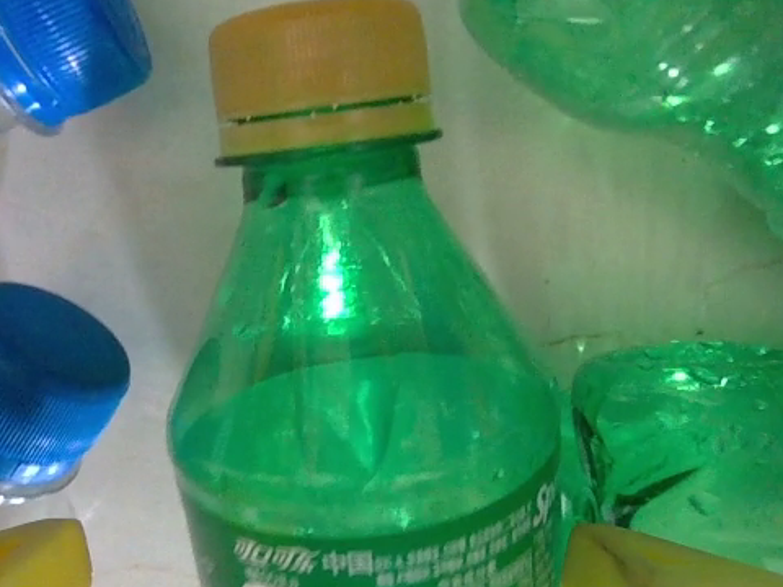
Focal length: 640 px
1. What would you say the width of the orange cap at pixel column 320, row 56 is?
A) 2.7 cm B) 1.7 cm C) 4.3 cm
B
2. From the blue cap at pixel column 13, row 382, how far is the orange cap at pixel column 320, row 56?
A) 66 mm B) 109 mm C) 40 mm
A
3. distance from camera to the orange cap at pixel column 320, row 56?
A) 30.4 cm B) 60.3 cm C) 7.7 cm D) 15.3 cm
C
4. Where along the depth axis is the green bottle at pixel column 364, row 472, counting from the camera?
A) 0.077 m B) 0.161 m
A
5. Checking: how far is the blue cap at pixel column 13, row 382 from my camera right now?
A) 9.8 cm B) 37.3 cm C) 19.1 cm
A
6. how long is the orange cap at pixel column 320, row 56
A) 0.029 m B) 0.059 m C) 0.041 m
A
